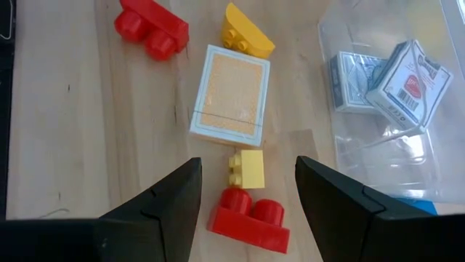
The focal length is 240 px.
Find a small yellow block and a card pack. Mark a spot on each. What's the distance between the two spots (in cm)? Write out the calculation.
Small yellow block: pixel (246, 169), depth ≈ 19.7 cm
Card pack: pixel (230, 94), depth ≈ 22.4 cm
Offset across the image ≈ 6.8 cm
Depth offset = 22.4 - 19.7 = 2.7 cm
Straight-line distance = √(offset across the image² + depth offset²) = √(6.8² + 2.7²) = 7.3 cm
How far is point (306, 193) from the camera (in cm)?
9.4
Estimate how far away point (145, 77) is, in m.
0.228
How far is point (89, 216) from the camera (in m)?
0.189
